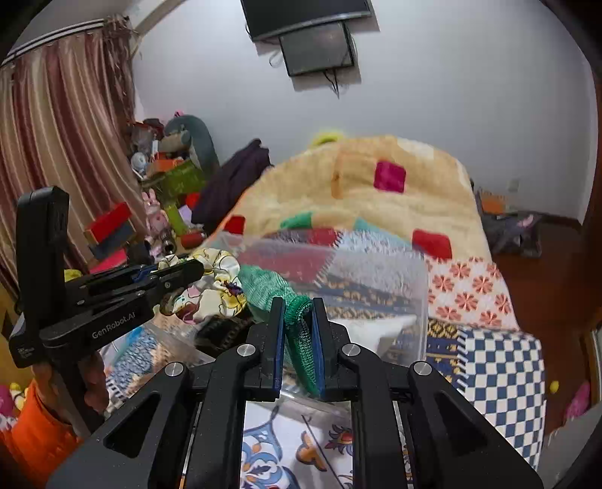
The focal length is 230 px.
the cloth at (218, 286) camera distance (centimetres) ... 18
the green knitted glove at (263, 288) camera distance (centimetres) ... 15
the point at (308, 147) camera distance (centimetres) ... 144
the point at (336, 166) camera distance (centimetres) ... 62
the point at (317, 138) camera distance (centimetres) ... 138
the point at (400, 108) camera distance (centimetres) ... 106
